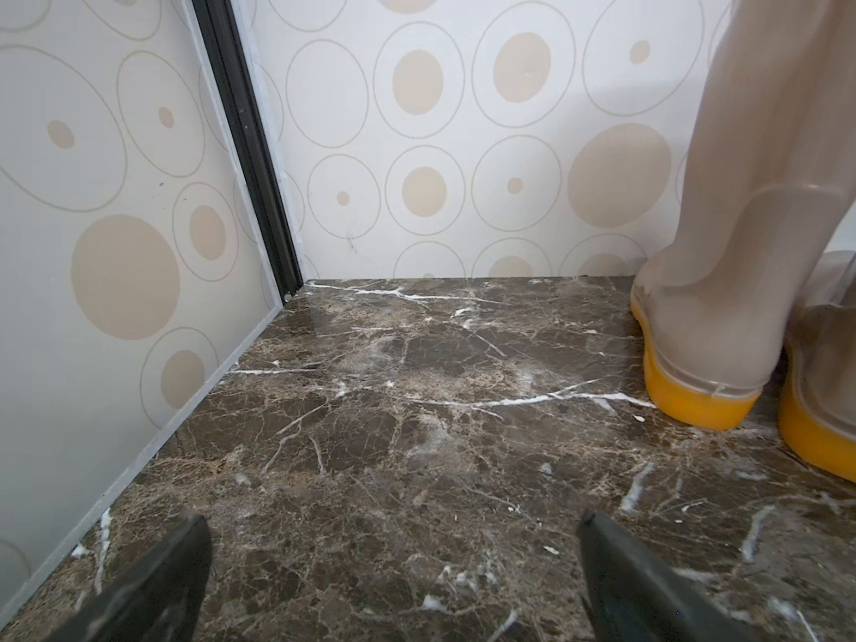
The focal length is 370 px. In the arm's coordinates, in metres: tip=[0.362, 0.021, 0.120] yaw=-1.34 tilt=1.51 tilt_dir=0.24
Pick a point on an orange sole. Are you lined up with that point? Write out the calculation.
Orange sole: at (712, 412)
Going straight down, the gripper lands: below the picture
Offset right in the picture ≈ 0.196 m
Offset up in the picture ≈ 0.119 m
Picture right, in the arm's axes = (cos(yaw), sin(yaw)) = (cos(-1.34), sin(-1.34)) = (0.229, -0.973)
Picture up, in the arm's axes = (-sin(yaw), cos(yaw)) = (0.973, 0.229)
Move = offset right × picture right + offset up × picture up = 0.196 × (0.229, -0.973) + 0.119 × (0.973, 0.229) = (0.161, -0.163) m
Target = tip + move = (0.362, 0.021) + (0.161, -0.163) = (0.523, -0.142) m
Distance to move = √(0.161² + (-0.163)²) = 0.229 m
Lined up (within 0.02 m)? 0.229 ≥ 0.02, so no
